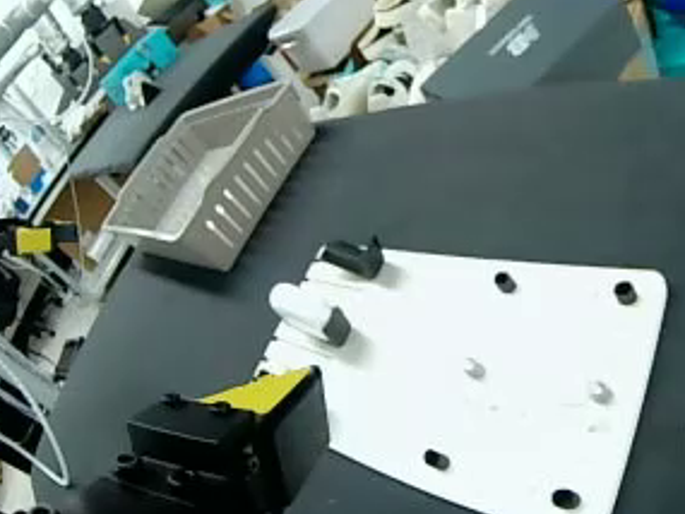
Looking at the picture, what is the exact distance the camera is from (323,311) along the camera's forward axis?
0.35 meters

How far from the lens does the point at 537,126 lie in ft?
1.29

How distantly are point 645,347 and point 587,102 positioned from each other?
0.23 m

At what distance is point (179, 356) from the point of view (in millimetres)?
543

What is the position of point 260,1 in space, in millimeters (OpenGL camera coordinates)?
(-563, 1430, -2679)

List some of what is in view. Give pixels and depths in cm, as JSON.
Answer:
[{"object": "case", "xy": [304, 306], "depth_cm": 36.5}, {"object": "board", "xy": [527, 306], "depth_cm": 29.5}]

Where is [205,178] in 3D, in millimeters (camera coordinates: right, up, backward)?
(-227, 117, -798)

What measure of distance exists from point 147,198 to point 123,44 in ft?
3.00

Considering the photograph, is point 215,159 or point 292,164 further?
point 215,159

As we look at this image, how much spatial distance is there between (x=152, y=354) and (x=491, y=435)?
0.45 metres

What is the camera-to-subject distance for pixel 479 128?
1.444 feet

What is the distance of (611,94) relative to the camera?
359mm

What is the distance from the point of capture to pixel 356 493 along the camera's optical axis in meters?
0.31

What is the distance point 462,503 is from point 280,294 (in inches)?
7.94

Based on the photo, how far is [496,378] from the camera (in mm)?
282

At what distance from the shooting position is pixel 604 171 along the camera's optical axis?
0.32 metres

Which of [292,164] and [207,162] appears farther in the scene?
[207,162]
